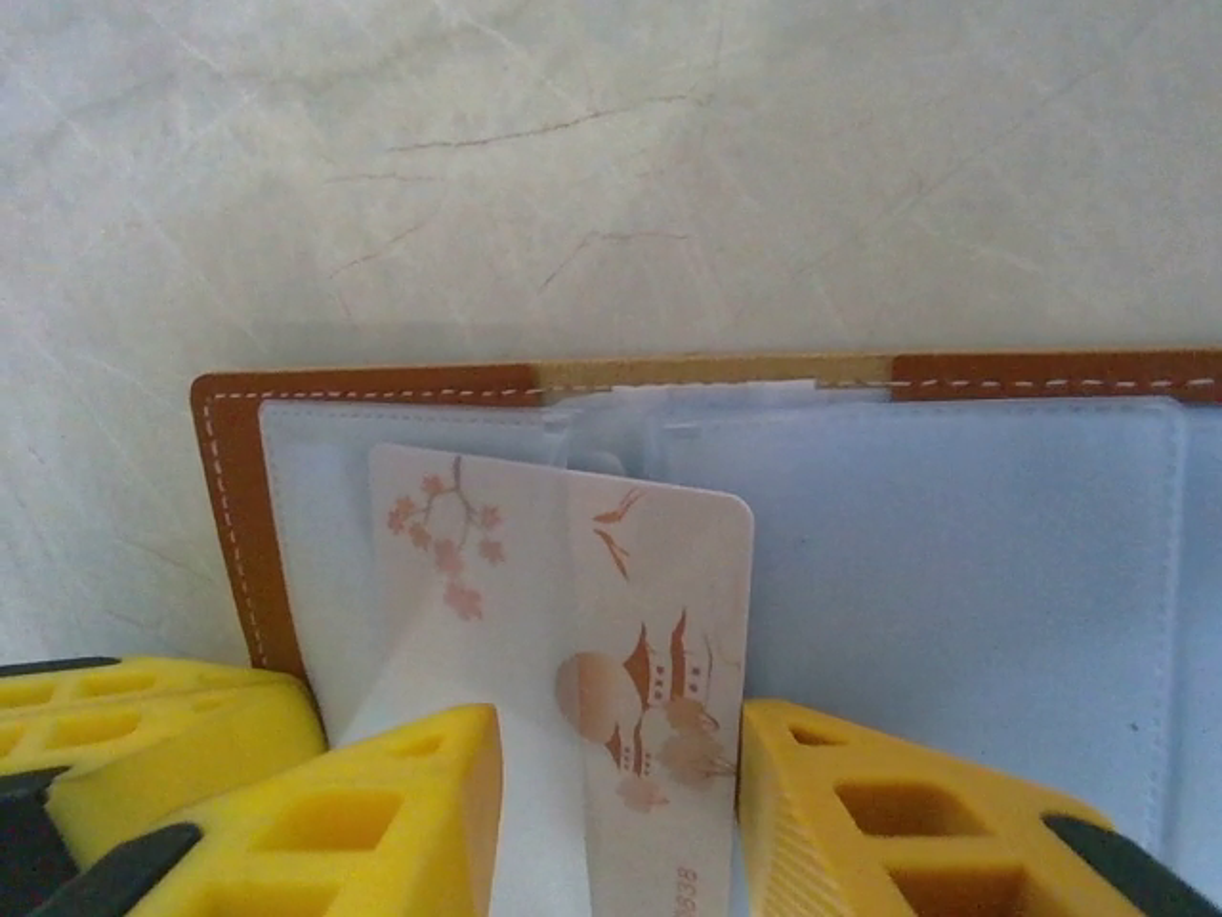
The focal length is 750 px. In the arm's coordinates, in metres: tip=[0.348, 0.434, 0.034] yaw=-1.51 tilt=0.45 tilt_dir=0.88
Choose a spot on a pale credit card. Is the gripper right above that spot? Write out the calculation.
Pale credit card: at (611, 593)
Where the gripper would land: (632, 717)
Error right in the picture ≈ -0.002 m
Error up in the picture ≈ 0.018 m
Picture right, in the arm's axes = (cos(yaw), sin(yaw)) = (cos(-1.51), sin(-1.51)) = (0.061, -0.998)
Picture up, in the arm's axes = (-sin(yaw), cos(yaw)) = (0.998, 0.061)
Move = error right × picture right + error up × picture up = -0.002 × (0.061, -0.998) + 0.018 × (0.998, 0.061) = (0.018, 0.003) m
Target = tip + move = (0.348, 0.434) + (0.018, 0.003) = (0.366, 0.437) m
Distance to move = √(0.018² + 0.003²) = 0.018 m
Lined up (within 0.02 m)? 0.018 < 0.02, so yes
